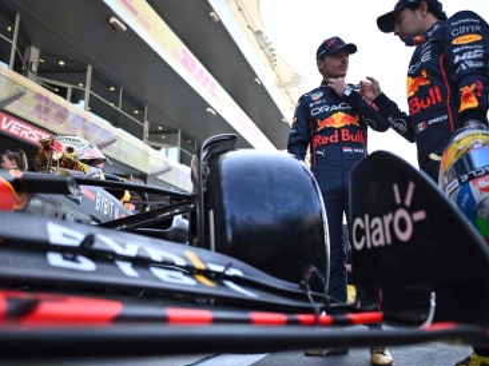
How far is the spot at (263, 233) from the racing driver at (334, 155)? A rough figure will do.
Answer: 5 ft
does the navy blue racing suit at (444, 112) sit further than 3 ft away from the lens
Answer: yes
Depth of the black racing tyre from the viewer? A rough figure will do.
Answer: 5 ft
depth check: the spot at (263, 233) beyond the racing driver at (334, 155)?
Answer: no
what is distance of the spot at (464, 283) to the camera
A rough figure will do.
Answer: 4 ft
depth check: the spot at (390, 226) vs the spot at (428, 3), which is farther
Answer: the spot at (428, 3)
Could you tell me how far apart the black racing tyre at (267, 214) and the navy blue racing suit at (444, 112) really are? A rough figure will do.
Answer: 4 ft
